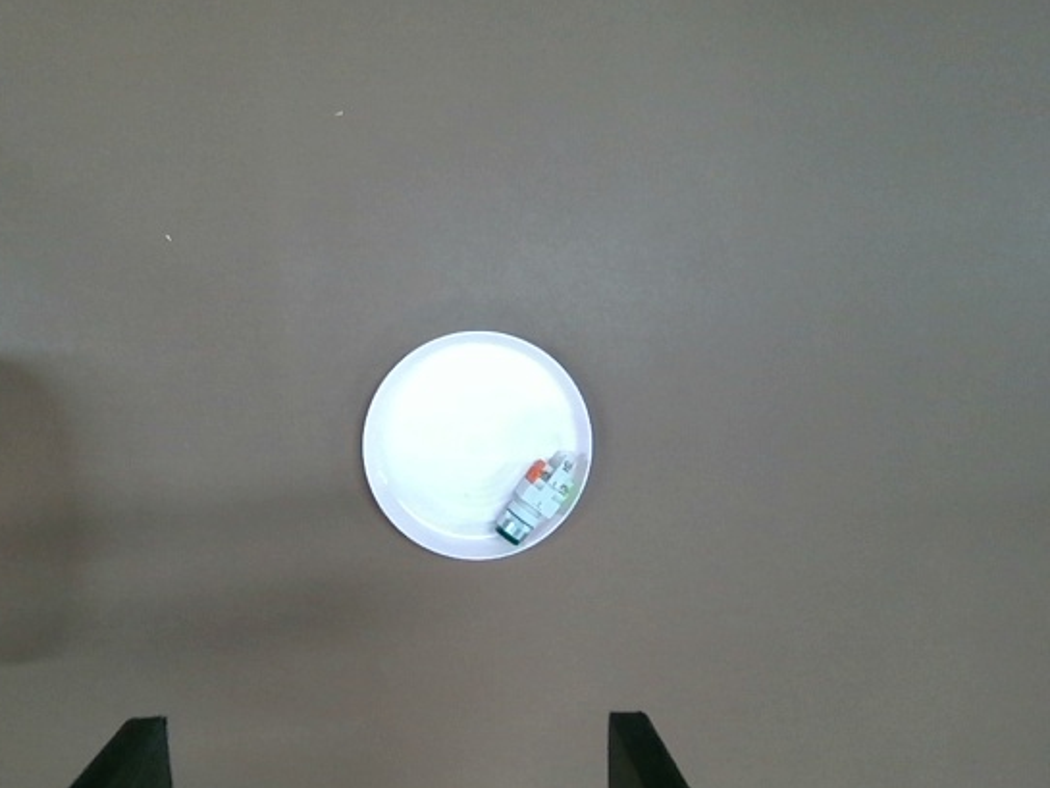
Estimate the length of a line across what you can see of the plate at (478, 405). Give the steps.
True size: about 18.5 cm
Edges: (397, 526), (559, 364)
Apparent size = sqrt((559 - 397)^2 + (526 - 364)^2) = 229 px
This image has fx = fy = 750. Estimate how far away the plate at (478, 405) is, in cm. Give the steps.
Distance = focal length * true size / apparent size = 750 * 18.5 / 229 = 60.6 cm
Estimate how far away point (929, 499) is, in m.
0.631
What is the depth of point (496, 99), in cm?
58.7
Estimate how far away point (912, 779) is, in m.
0.659
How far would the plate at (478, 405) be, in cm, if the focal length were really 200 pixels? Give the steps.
Distance = focal length * true size / apparent size = 200 * 18.5 / 229 = 16.2 cm
